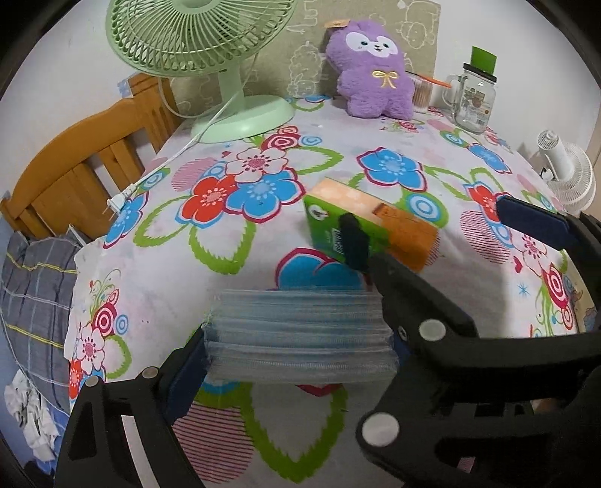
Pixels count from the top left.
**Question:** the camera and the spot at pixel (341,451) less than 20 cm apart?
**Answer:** Yep.

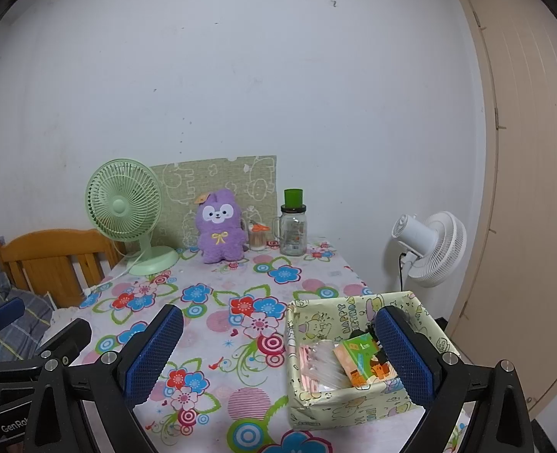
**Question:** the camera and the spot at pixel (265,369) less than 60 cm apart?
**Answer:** Yep.

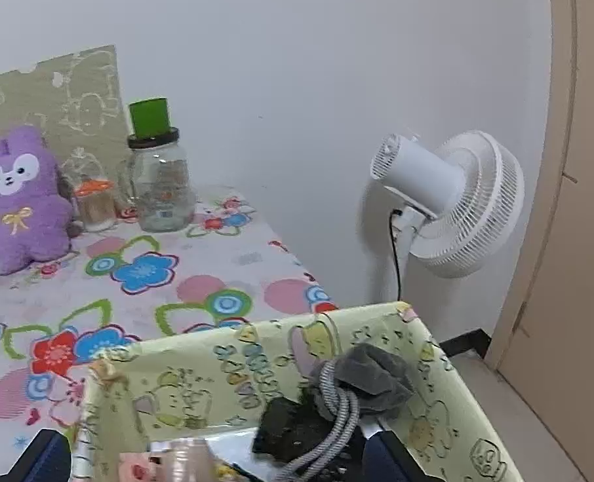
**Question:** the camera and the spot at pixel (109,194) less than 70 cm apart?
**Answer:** Yep.

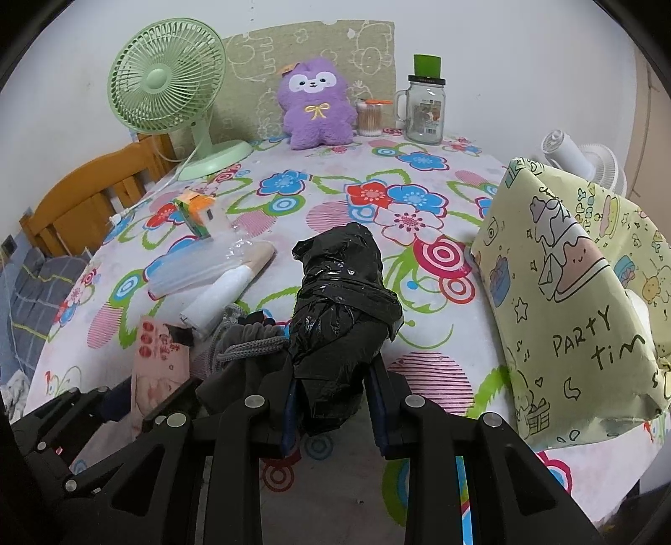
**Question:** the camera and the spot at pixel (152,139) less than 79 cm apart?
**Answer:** Yep.

